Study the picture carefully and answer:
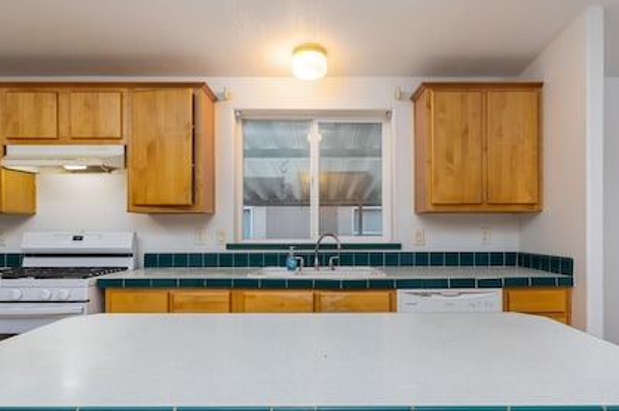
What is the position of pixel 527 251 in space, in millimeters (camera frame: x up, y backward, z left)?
(-326, -3258, -1549)

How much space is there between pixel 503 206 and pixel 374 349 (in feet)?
7.77

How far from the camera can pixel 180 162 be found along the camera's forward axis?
127 inches

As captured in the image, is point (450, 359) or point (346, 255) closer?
point (450, 359)

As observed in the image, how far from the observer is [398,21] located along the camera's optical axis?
271 cm

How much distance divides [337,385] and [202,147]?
2.71m

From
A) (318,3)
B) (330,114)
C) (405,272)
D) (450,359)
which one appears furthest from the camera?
(330,114)

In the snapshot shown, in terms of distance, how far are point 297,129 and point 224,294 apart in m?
1.50

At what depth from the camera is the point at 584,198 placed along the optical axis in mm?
2451

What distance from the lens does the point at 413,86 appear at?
3560mm

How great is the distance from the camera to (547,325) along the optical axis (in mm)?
1288

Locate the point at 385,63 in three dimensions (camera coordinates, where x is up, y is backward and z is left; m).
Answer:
(0.97, -3.31, -0.53)

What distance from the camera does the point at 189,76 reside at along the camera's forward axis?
12.1 feet

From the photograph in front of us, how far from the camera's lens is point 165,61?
11.1 feet

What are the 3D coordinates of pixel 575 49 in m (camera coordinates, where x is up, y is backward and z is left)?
(0.87, -2.62, -1.49)

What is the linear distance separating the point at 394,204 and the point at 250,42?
149cm

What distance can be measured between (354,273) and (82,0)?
2122 millimetres

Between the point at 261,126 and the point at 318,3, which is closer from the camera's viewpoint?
the point at 318,3

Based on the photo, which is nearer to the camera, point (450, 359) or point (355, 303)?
point (450, 359)

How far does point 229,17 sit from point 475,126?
1.66 meters

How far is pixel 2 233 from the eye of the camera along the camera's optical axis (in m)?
3.66

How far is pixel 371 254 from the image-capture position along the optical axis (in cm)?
346

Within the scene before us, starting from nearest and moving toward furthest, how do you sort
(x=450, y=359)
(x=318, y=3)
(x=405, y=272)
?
(x=450, y=359) < (x=318, y=3) < (x=405, y=272)
